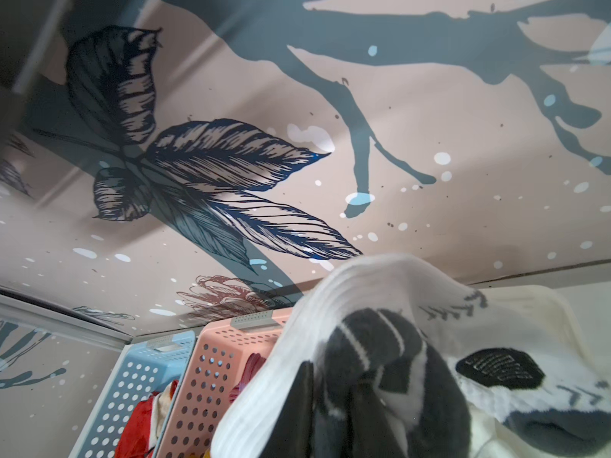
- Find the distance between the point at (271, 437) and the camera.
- 6.4 cm
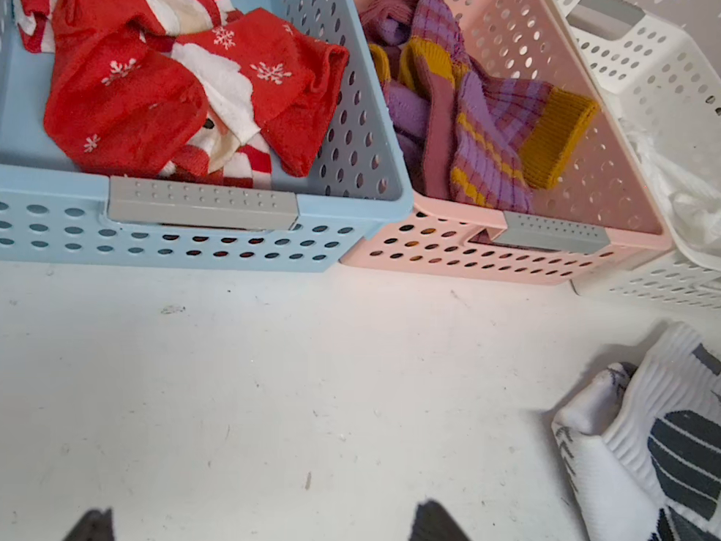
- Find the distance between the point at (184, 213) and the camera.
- 18.8 cm
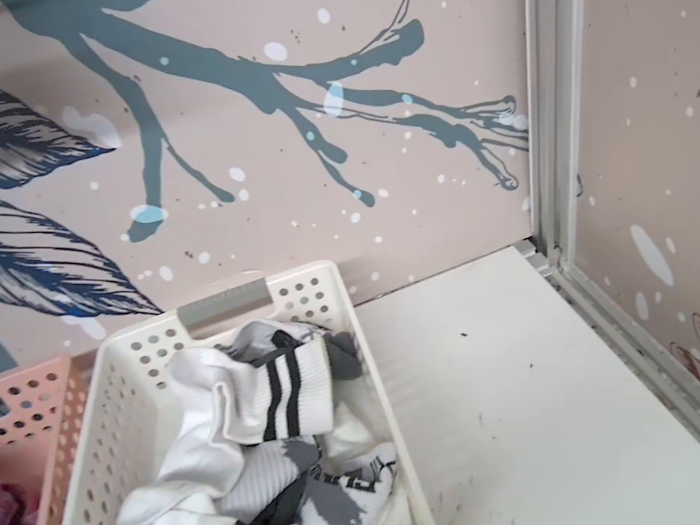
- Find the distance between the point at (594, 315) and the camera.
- 47.9 cm
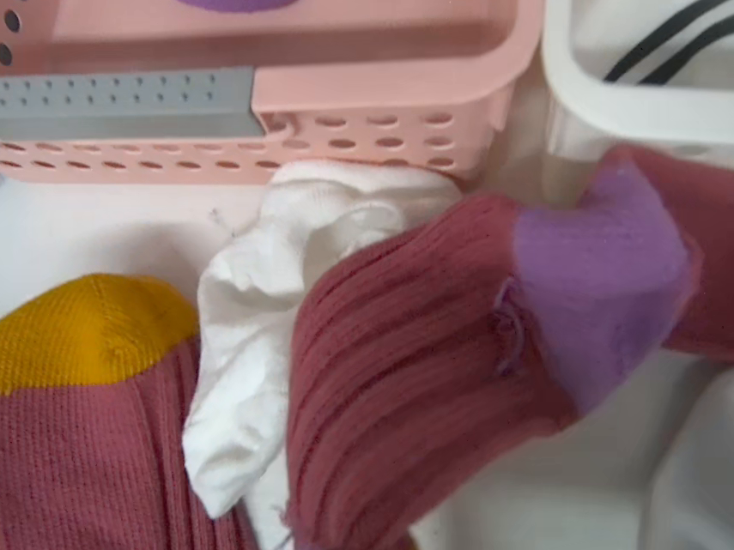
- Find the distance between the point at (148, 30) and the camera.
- 24.3 cm
